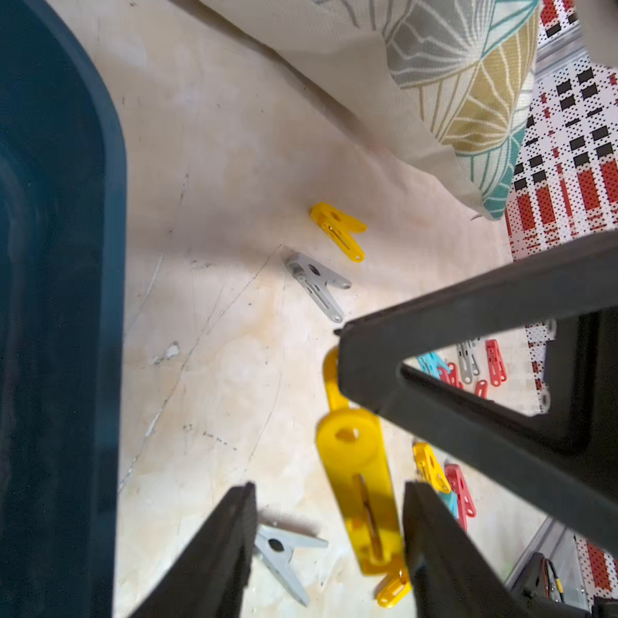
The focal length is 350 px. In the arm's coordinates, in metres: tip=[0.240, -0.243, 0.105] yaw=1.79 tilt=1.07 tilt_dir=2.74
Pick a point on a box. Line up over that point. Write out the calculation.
Box: at (114, 269)
Going straight down, the gripper lands at: (327, 502)
Offset right in the image ≈ -0.054 m
Offset up in the image ≈ 0.057 m
Image right, in the arm's axes = (cos(yaw), sin(yaw)) = (cos(1.79), sin(1.79)) = (-0.217, 0.976)
Image up, in the arm's axes = (-sin(yaw), cos(yaw)) = (-0.976, -0.217)
Move = offset right · image right + offset up · image up = -0.054 · (-0.217, 0.976) + 0.057 · (-0.976, -0.217) = (-0.044, -0.065) m
Target = tip + move = (0.240, -0.243) + (-0.044, -0.065) = (0.196, -0.308) m
Length of the move = √((-0.044)² + (-0.065)²) = 0.078 m
Lined up to begin with (within 0.02 m)? 0.078 ≥ 0.02, so no
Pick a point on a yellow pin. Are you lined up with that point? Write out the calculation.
Yellow pin: at (354, 459)
Going straight down, the gripper lands at: (327, 502)
Offset right in the image ≈ -0.009 m, after correcting for the viewing angle (in raw pixels, the point is right of the landing spot)
Offset up in the image ≈ 0.012 m
Image right, in the arm's axes = (cos(yaw), sin(yaw)) = (cos(1.79), sin(1.79)) = (-0.217, 0.976)
Image up, in the arm's axes = (-sin(yaw), cos(yaw)) = (-0.976, -0.217)
Move = offset right · image right + offset up · image up = -0.009 · (-0.217, 0.976) + 0.012 · (-0.976, -0.217) = (-0.010, -0.011) m
Target = tip + move = (0.240, -0.243) + (-0.010, -0.011) = (0.230, -0.254) m
Length of the move = √((-0.010)² + (-0.011)²) = 0.015 m
Lined up (within 0.02 m)? 0.015 < 0.02, so yes
